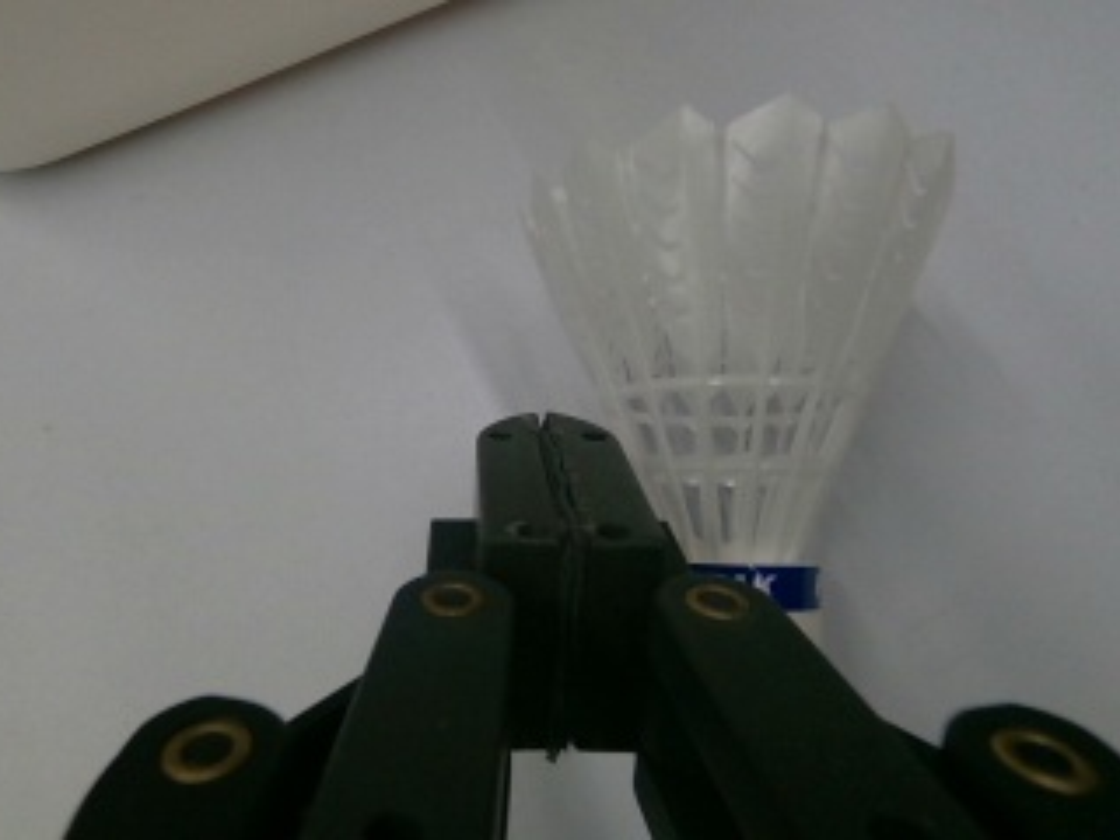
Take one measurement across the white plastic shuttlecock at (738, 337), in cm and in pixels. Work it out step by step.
True size ≈ 4.6 cm
Endpoints: (546, 280), (868, 377)
Size in pixels = √((868 - 546)² + (377 - 280)²) = 336 px
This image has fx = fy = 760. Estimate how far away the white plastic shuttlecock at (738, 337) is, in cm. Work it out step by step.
Depth = focal length × true size / size in pixels = 760 × 4.6 / 336 = 10.4 cm
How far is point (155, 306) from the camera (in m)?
0.166
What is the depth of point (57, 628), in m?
0.138
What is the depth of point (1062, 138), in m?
0.154
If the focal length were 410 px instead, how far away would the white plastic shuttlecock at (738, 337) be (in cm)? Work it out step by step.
Depth = focal length × true size / size in pixels = 410 × 4.6 / 336 = 5.6 cm
